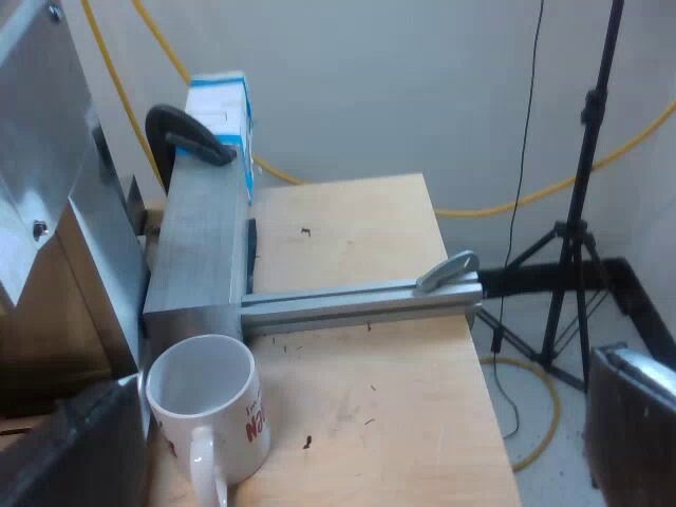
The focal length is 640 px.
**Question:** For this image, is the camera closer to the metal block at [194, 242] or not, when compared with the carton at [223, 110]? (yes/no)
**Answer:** Yes.

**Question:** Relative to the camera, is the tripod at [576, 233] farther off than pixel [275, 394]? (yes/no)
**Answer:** Yes.

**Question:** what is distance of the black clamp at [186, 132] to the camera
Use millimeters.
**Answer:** 777 millimeters.

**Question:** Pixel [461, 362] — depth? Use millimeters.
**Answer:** 606 millimeters.

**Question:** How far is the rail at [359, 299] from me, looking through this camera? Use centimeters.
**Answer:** 64 centimeters.

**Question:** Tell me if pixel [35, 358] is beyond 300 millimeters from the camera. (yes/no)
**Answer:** Yes.

